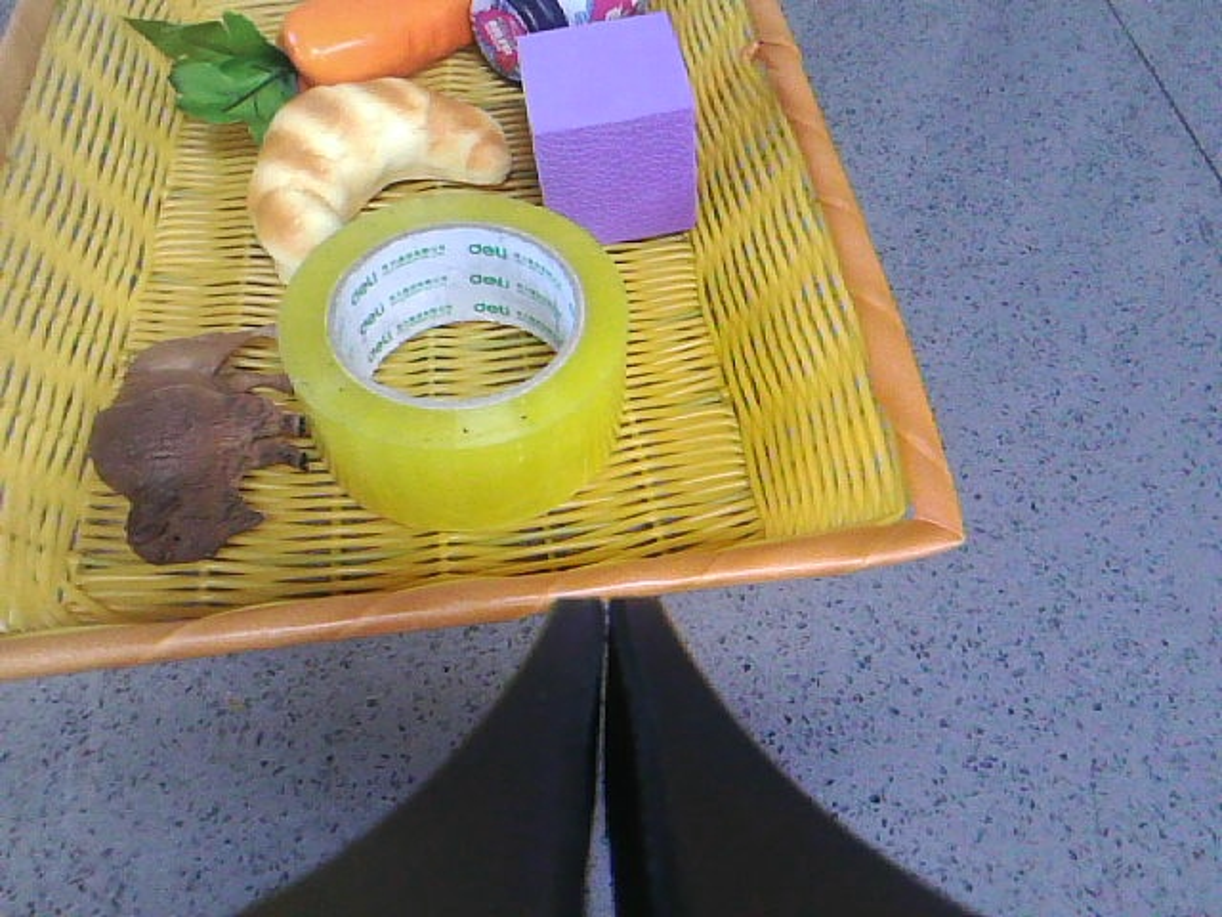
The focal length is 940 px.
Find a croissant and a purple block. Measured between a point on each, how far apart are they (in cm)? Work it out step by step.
Croissant: pixel (340, 142), depth ≈ 36.3 cm
Purple block: pixel (608, 90), depth ≈ 34.2 cm
Difference across the image ≈ 10.3 cm
Depth difference = 36.3 - 34.2 = 2.1 cm
Straight-line distance = sqrt(difference across the image^2 + depth difference^2) = sqrt(10.3^2 + 2.1^2) = 10.5 cm
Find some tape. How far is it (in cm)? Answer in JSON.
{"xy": [440, 258], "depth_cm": 33.1}
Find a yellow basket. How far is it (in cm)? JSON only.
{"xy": [778, 453], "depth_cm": 31.0}
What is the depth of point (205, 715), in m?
0.276
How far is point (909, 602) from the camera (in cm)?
31.1
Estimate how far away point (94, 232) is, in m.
0.336
